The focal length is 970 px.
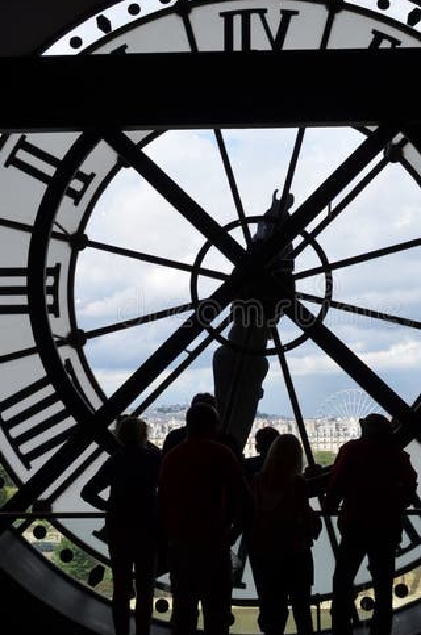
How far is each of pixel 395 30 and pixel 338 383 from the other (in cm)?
150

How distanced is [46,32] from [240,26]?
811 millimetres

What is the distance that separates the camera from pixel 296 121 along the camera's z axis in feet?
10.9

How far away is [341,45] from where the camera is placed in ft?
13.3

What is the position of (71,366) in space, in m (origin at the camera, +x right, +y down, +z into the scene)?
(-0.58, 0.20, 4.09)

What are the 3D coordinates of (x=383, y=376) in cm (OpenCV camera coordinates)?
(68, 23, 378)

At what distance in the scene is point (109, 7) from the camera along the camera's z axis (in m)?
4.09

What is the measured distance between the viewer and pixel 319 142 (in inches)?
159

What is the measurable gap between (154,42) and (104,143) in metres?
0.49

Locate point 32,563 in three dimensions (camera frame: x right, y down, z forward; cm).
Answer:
(-68, 94, 376)

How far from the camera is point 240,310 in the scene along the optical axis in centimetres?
382

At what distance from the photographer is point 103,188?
412 centimetres

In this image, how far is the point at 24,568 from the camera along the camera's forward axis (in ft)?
11.9

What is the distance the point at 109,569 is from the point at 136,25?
228 cm

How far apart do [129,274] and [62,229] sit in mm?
369

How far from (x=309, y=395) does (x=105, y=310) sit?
91 centimetres

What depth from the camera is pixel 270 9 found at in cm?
409

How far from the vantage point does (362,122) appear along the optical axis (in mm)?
3332
